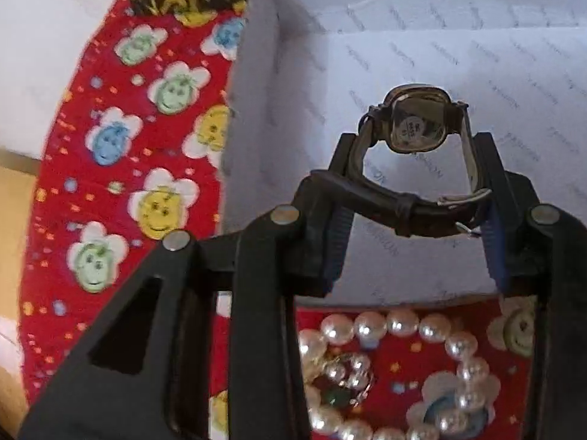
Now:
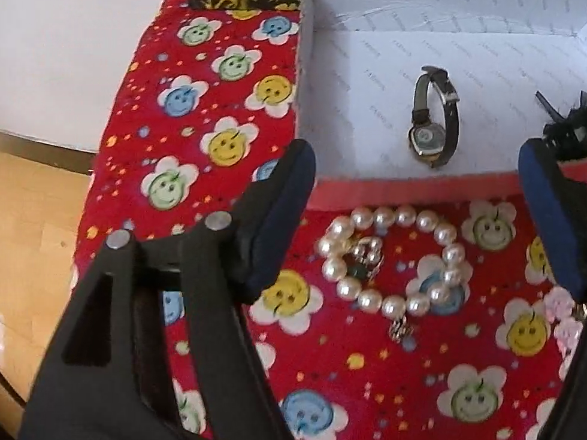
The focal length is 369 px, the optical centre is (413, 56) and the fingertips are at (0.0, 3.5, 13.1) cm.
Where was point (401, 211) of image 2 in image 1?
[395, 317]
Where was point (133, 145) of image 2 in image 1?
[61, 202]
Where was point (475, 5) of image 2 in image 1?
out of view
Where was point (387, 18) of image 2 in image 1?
[380, 12]
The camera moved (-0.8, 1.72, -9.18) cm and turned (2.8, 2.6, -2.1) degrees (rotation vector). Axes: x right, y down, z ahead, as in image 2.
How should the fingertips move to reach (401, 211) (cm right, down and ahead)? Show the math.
Same point in image 1: (395, 317)
Lens distortion: too large to triangulate
Estimated depth ≈ 20.2 cm
Right of the camera ≈ -0.7 cm
Down from the camera ≈ 9.1 cm
Offset = (right, down, depth) - fingertips = (-0.7, 9.1, 20.2) - (0.0, 3.5, 13.1) = (-0.7, 5.6, 7.1) cm
Between the fingers? no
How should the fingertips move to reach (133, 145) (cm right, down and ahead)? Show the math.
Same point in image 1: (61, 202)
Lens distortion: too large to triangulate
Estimated depth ≈ 19.8 cm
Right of the camera ≈ -19.7 cm
Down from the camera ≈ 6.3 cm
Offset = (right, down, depth) - fingertips = (-19.7, 6.3, 19.8) - (0.0, 3.5, 13.1) = (-19.7, 2.8, 6.7) cm
Between the fingers? no
